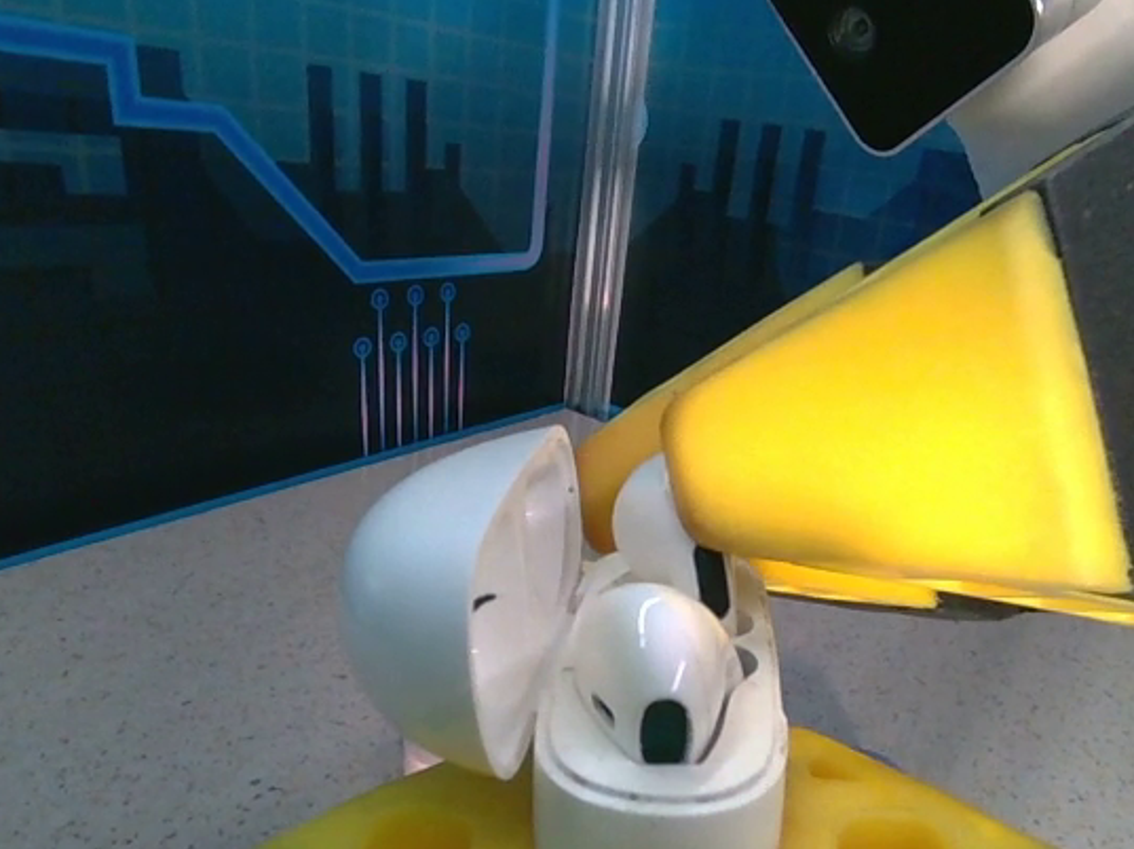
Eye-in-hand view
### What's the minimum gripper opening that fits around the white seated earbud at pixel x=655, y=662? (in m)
0.013 m

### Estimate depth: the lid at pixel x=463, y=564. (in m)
0.059 m

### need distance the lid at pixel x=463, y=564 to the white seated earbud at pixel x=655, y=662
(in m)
0.016 m

